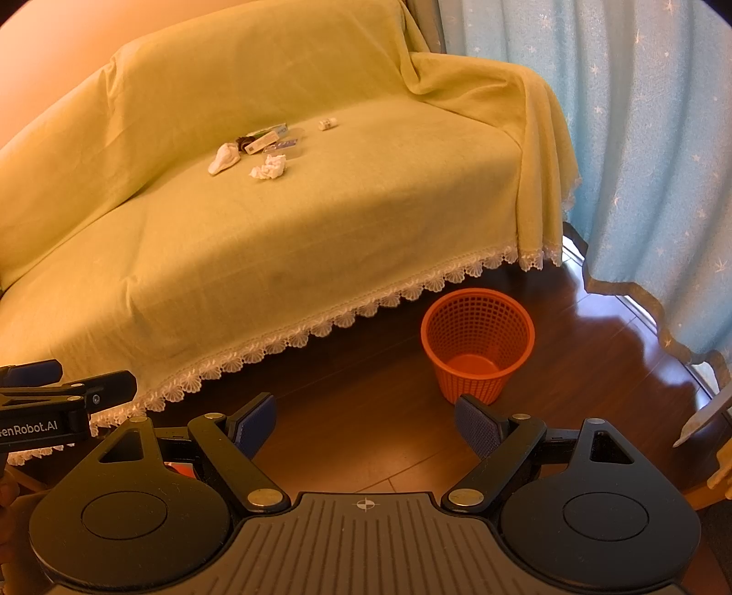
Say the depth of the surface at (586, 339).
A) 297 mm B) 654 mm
B)

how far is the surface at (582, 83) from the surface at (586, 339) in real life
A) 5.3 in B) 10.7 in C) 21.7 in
C)

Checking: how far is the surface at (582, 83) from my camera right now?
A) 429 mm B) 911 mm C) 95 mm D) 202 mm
A)

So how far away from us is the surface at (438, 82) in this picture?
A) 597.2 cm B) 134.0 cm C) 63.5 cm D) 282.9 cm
C)

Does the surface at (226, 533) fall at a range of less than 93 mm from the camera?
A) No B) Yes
B)

